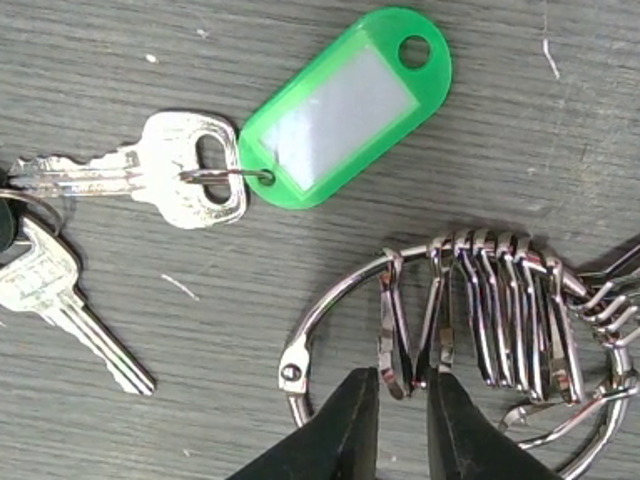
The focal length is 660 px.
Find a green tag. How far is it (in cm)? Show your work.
Position in the image: (361, 96)
Edges: (256, 191), (436, 29)
Span in the image = √((436 - 256)² + (191 - 29)²) = 242 px
Physical span ≈ 4.8 cm
Depth = focal length × physical span / span in the image = 660 × 4.8 / 242 = 13.1 cm
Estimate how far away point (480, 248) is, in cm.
13.9
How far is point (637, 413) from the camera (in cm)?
16.5
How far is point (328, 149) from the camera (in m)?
0.132
